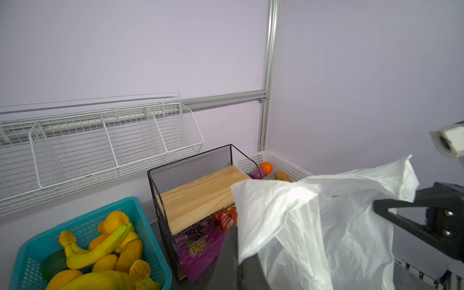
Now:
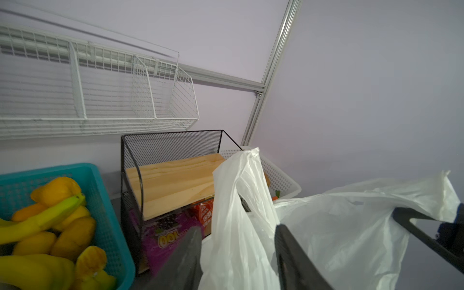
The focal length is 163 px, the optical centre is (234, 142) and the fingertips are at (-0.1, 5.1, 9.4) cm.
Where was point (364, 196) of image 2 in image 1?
[337, 178]
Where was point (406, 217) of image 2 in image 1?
[383, 207]
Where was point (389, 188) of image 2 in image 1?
[360, 173]
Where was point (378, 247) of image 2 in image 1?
[369, 238]
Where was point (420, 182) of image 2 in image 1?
[389, 165]
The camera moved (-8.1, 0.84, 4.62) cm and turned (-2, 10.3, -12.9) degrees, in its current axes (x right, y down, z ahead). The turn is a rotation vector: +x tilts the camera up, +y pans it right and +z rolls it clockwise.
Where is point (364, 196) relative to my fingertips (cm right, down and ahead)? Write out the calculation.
Match in image 1: (337, 178)
Lens distortion: small
Without the rotation = (337, 178) rotated by (2, -10.3, 12.9) degrees = (291, 186)
Disparity in x = 291 - 364 = -73 px
Pixels from centre = 291 - 234 = 57 px
Depth = (focal length * move right - pixels from centre * move ahead) / disparity = (163 * (-8.1) - 57 * 4.62) / (-73) = (-1320.3 - 263.34) / (-73) = -1583.64 / (-73) = 21.7 cm
Right of the camera ≈ 17.3 cm
Down from the camera ≈ 6.6 cm
Offset = (right, down, depth) - fingertips = (17.3, 6.6, 21.7) - (-0.1, 5.1, 9.4) = (17.4, 1.5, 12.3) cm
Would the fingertips close on that exact spot? no
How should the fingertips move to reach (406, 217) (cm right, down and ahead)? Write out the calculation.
Match in image 1: (383, 207)
Lens distortion: small
Without the rotation = (383, 207) rotated by (2, -10.3, 12.9) degrees = (321, 217)
Disparity in x = 321 - 406 = -85 px
Pixels from centre = 321 - 234 = 87 px
Depth = (focal length * move right - pixels from centre * move ahead) / disparity = (163 * (-8.1) - 87 * 4.62) / (-85) = (-1320.3 - 401.94) / (-85) = -1722.24 / (-85) = 20.3 cm
Right of the camera ≈ 21.4 cm
Down from the camera ≈ 8.6 cm
Offset = (right, down, depth) - fingertips = (21.4, 8.6, 20.3) - (-0.1, 5.1, 9.4) = (21.5, 3.5, 10.9) cm
Would the fingertips close on that exact spot? no
